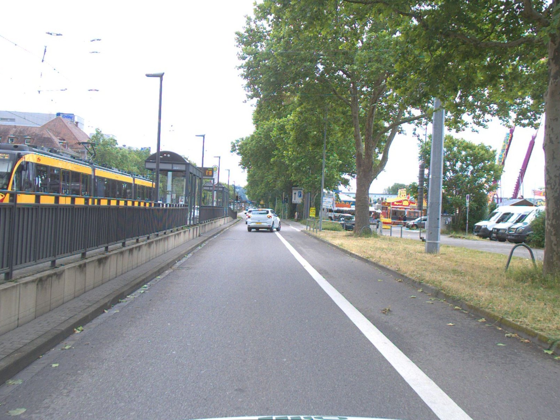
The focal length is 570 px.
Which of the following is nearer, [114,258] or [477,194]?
[114,258]

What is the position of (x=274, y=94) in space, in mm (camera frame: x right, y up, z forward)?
(-323, 6435, 32944)

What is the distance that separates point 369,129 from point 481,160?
23.1 meters

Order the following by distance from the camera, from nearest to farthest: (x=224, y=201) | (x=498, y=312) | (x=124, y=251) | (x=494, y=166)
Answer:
(x=498, y=312)
(x=124, y=251)
(x=224, y=201)
(x=494, y=166)

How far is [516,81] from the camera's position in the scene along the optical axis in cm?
1736

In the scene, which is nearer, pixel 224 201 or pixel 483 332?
pixel 483 332

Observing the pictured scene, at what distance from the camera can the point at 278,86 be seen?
3211cm

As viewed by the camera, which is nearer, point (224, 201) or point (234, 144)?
point (224, 201)

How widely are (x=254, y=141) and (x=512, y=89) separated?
5565 cm

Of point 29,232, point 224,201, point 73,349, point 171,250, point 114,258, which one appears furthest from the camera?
point 224,201

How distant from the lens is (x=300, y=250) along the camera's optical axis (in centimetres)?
2131

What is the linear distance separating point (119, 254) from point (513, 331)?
22.9 feet

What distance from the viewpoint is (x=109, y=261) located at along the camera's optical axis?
10091 millimetres

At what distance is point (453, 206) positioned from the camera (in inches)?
2151

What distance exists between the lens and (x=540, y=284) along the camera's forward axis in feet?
38.1

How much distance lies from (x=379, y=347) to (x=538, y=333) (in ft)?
6.83

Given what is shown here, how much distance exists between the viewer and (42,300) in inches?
270

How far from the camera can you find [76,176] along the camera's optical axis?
34021 mm

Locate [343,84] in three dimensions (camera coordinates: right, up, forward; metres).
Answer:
(3.84, 7.24, 34.29)

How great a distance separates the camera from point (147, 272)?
39.4 ft

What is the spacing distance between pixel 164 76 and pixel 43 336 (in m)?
12.1

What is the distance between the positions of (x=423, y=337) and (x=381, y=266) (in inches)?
324

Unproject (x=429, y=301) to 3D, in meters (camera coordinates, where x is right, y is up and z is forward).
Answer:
(2.60, -1.51, 9.82)
